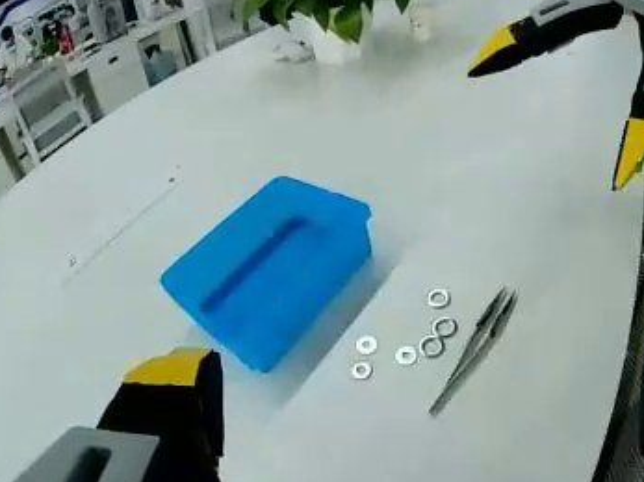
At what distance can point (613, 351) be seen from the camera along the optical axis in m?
0.219

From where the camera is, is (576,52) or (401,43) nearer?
(576,52)

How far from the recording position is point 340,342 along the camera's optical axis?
0.997 feet

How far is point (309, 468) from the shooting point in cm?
23.7

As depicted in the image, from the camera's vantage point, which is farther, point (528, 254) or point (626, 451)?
point (528, 254)

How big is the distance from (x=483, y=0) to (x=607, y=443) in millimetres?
1339

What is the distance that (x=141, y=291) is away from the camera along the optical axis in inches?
15.84

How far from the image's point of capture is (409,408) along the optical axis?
24.9 cm

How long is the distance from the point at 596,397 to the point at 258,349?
240 millimetres

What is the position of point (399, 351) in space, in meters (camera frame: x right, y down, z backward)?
(0.055, 0.084, -0.282)

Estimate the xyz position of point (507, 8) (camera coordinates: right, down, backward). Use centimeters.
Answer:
(53.7, -70.9, -93.3)

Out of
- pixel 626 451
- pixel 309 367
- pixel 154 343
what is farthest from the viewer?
pixel 154 343

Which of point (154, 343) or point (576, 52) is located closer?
point (154, 343)

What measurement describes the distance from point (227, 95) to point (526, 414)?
780 millimetres

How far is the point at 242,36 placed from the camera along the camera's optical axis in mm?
2265

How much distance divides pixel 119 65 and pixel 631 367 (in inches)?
111.25

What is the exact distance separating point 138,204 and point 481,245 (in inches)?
18.59

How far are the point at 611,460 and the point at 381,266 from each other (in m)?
0.253

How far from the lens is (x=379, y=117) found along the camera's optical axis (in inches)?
21.66

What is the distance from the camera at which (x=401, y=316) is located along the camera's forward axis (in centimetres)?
30.6

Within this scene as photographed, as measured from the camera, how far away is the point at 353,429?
0.819 feet

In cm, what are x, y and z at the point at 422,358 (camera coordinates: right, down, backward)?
(6.9, 8.9, -27.4)

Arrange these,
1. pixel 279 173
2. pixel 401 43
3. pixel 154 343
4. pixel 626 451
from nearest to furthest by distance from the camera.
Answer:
pixel 626 451 → pixel 154 343 → pixel 279 173 → pixel 401 43
